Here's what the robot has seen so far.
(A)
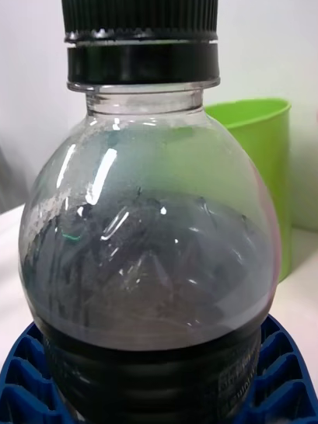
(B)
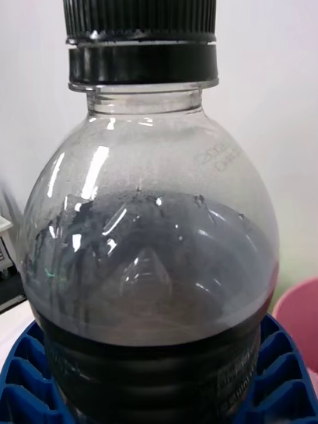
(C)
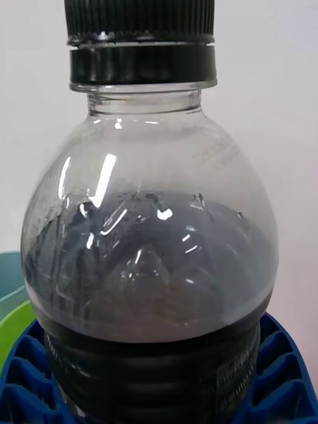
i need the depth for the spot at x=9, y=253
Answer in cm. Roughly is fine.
54 cm.
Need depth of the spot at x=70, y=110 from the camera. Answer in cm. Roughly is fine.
41 cm.
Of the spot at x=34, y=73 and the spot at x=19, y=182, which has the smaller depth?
The spot at x=34, y=73.
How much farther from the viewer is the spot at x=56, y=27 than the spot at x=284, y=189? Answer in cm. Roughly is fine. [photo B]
31 cm.
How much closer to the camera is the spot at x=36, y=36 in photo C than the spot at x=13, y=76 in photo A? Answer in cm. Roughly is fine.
74 cm.
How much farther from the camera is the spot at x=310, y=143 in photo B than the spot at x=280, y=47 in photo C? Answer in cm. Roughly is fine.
11 cm.
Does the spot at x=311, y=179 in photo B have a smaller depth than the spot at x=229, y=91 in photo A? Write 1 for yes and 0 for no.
1
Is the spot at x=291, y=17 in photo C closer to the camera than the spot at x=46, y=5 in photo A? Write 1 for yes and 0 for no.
1
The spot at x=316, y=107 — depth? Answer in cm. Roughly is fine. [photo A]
40 cm.
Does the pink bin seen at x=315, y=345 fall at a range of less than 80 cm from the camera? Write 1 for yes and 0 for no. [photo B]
1
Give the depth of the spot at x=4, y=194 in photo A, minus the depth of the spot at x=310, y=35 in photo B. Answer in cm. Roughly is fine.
186 cm.
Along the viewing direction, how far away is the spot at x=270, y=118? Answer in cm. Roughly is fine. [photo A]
31 cm.
